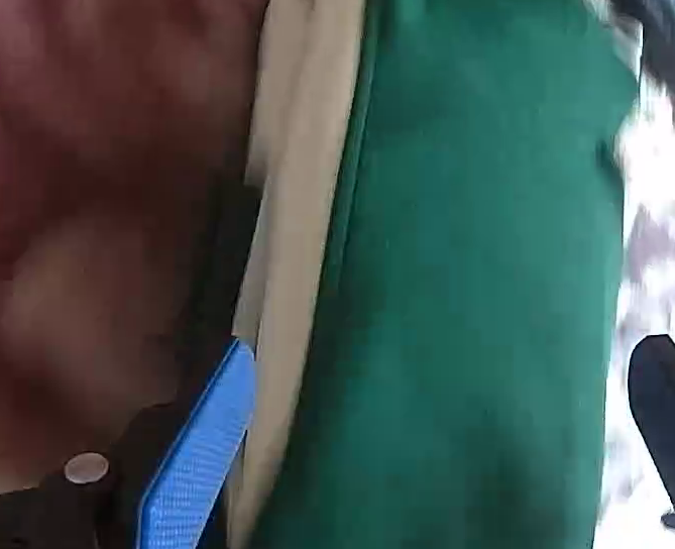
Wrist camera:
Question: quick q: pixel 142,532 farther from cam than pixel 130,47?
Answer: no

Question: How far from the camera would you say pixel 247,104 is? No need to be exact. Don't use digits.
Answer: ten inches

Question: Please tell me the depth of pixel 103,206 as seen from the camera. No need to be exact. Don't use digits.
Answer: eight inches

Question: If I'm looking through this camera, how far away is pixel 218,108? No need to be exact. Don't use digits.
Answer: nine inches

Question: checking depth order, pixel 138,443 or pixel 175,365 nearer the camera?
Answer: pixel 138,443

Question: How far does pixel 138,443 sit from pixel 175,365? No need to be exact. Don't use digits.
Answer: five inches

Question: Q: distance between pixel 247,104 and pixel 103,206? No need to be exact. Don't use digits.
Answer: three inches

